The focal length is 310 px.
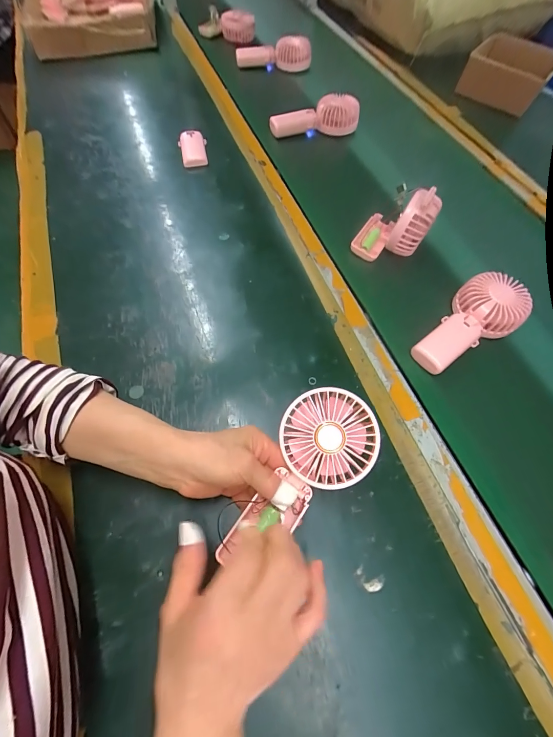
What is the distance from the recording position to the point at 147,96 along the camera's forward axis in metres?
0.725

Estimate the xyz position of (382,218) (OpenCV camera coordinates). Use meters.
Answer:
(0.173, -0.245, 0.506)

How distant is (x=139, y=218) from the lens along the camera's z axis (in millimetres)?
495

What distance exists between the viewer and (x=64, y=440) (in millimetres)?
275

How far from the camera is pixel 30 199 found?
54.5 cm

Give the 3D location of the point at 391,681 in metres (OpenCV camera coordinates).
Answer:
(0.095, 0.259, 0.257)

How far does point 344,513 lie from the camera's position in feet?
1.025

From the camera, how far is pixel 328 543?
301 millimetres

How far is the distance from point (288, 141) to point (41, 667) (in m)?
0.810

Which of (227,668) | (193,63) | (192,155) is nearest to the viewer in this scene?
(227,668)

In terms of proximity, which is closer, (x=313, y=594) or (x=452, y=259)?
(x=313, y=594)

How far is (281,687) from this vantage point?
0.249m

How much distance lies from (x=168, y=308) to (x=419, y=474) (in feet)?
1.200

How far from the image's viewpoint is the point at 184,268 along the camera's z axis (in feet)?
1.484

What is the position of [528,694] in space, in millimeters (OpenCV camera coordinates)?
(207, 268, 255)

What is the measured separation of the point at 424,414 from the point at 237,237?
0.372 meters

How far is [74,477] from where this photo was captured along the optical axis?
12.55 inches

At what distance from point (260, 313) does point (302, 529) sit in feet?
0.865

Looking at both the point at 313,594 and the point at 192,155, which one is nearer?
the point at 313,594

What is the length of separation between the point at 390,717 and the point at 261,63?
1158mm

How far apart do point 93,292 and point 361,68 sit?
810 mm

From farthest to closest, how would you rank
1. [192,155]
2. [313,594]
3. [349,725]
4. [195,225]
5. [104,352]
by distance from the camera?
[192,155] > [195,225] > [104,352] > [349,725] > [313,594]
